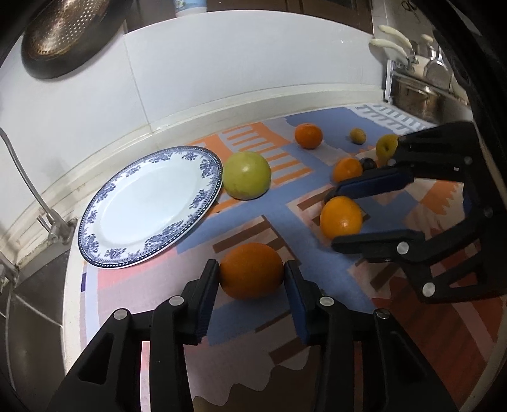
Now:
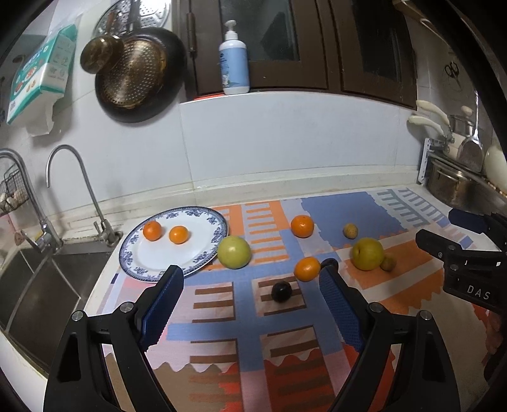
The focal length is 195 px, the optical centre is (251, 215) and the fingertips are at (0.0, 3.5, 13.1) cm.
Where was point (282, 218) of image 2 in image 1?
[274, 136]
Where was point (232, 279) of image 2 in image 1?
[258, 212]
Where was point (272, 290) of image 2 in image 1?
[321, 207]
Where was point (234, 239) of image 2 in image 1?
[247, 155]
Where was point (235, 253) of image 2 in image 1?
[254, 173]
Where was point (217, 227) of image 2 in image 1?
[201, 160]
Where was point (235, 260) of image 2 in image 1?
[257, 182]
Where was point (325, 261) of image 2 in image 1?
[362, 161]
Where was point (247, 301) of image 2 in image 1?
[299, 233]
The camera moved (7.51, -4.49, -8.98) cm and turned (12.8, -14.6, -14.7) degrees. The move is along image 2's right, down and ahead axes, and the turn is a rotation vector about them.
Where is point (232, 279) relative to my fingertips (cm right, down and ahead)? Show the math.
Same point in image 1: (258, 212)
Lens distortion: small
With the camera's turn undone = (258, 212) rotated by (-12.8, 14.6, 14.7) degrees = (304, 265)
Parallax in x = 304 - 232 = 72 px
Pixels from centre = 304 - 251 = 53 px
Depth = (focal length · move right - pixels from centre · move ahead) / parallax = (195 · 7.51 - 53 · (-8.98)) / 72 = (1464.45 - (-475.94)) / 72 = 1940.39 / 72 = 26.9 cm
Right of the camera ≈ -2.7 cm
Down from the camera ≈ 9.2 cm
From the fingertips = (right, down, depth) - fingertips = (-2.7, 9.2, 26.9) - (0.0, 3.5, 13.1) = (-2.7, 5.7, 13.8) cm
Between the fingers? no
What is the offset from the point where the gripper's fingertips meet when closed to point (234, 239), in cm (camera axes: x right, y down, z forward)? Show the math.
Same point in image 1: (247, 155)
Lens distortion: small
With the camera's turn undone = (247, 155) rotated by (-12.8, 14.6, 14.7) degrees = (306, 206)
Parallax in x = 306 - 234 = 72 px
Pixels from centre = 306 - 251 = 55 px
Depth = (focal length · move right - pixels from centre · move ahead) / parallax = (195 · 7.51 - 55 · (-8.98)) / 72 = (1464.45 - (-493.9)) / 72 = 1958.35 / 72 = 27.2 cm
Right of the camera = (x - centre x) · depth / focal length = (234 - 251) · 27.2 / 195 = -2.4 cm
Down from the camera = (y - centre y) · depth / focal length = (239 - 215) · 27.2 / 195 = 3.3 cm
From the fingertips = (right, down, depth) - fingertips = (-2.4, 3.3, 27.2) - (0.0, 3.5, 13.1) = (-2.4, -0.2, 14.1) cm
Between the fingers? no
